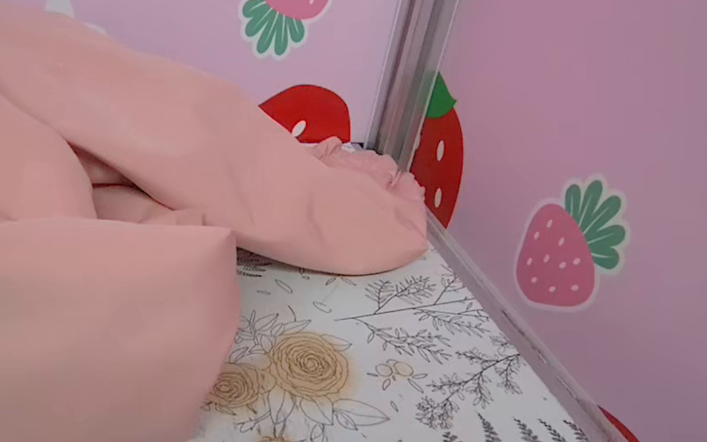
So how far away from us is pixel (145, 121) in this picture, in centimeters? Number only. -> 27.9
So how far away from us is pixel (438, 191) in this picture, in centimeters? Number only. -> 53.2
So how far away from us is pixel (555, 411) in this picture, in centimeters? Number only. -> 29.7
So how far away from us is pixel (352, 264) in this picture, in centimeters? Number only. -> 34.8
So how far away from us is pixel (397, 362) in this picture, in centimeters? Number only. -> 29.9
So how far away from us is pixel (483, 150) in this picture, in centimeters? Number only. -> 48.5
